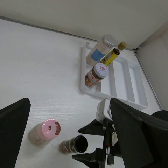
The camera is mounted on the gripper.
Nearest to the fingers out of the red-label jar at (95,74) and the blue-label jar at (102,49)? the red-label jar
